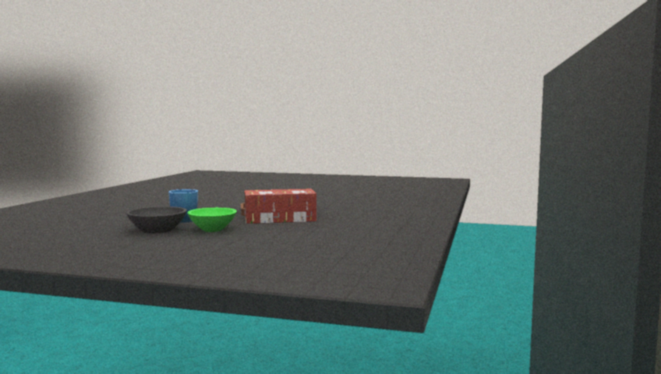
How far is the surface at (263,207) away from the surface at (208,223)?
12.7 cm.
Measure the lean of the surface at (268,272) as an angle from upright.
90 deg.
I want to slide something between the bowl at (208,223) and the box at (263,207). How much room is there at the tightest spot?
3.6 cm.
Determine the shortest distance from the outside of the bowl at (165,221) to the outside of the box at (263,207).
10.5 cm.
